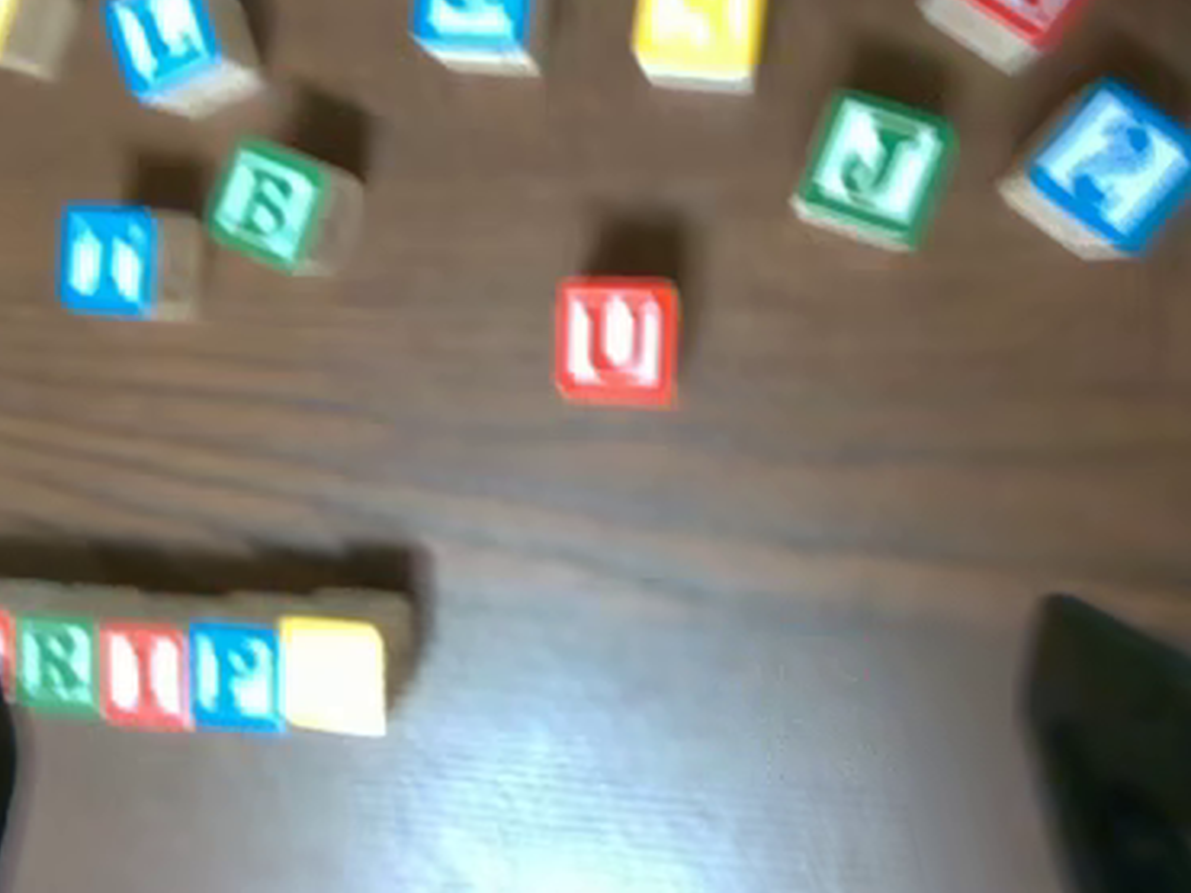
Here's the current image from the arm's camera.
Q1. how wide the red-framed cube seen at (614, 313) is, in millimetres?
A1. roughly 31 millimetres

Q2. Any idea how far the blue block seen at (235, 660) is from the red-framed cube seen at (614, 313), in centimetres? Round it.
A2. About 15 centimetres.

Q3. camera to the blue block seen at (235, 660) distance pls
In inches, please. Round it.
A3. 12 inches or so.

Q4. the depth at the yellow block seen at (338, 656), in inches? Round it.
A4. Around 12 inches.

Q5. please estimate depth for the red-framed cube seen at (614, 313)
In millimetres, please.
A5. Somewhere near 274 millimetres.

